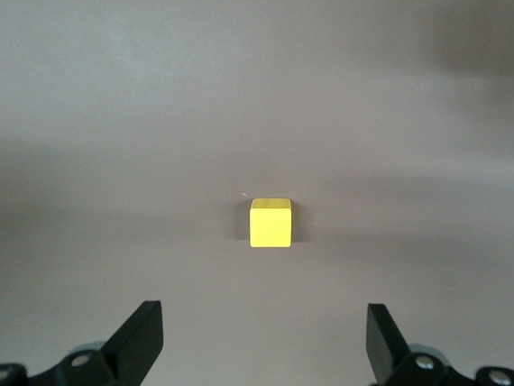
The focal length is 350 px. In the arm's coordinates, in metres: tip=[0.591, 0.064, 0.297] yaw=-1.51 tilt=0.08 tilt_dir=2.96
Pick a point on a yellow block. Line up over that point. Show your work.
Yellow block: pixel (269, 213)
Spot straight below the gripper: (284, 186)
Error right in the image ≈ -0.017 m
Error up in the image ≈ -0.023 m
Image right, in the arm's axes = (cos(yaw), sin(yaw)) = (cos(-1.51), sin(-1.51)) = (0.061, -0.998)
Image up, in the arm's axes = (-sin(yaw), cos(yaw)) = (0.998, 0.061)
Move = error right · image right + error up · image up = -0.017 · (0.061, -0.998) + (-0.023) · (0.998, 0.061) = (-0.024, 0.016) m
Goal = tip + move = (0.591, 0.064) + (-0.024, 0.016) = (0.567, 0.080) m
Length of the move = √((-0.024)² + 0.016²) = 0.029 m
Lined up before the move (within 0.02 m)? 0.029 ≥ 0.02, so no
